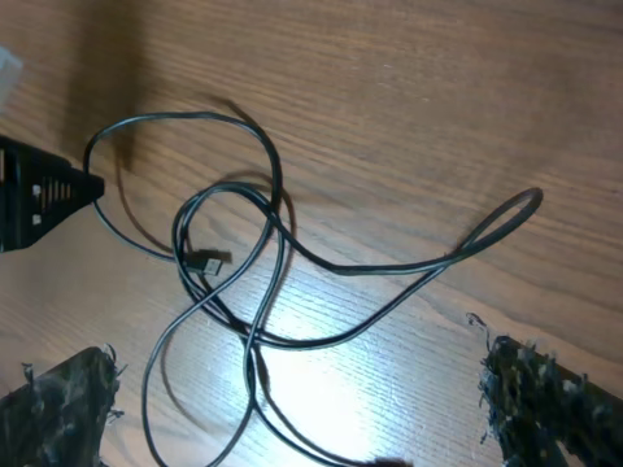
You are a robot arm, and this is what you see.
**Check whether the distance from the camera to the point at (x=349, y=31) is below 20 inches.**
yes

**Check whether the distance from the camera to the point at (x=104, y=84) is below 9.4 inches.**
no

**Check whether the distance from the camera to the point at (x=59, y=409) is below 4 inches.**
yes

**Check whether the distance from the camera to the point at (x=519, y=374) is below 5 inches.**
yes

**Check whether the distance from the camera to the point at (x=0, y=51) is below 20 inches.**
yes

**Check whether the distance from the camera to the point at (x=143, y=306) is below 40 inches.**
yes

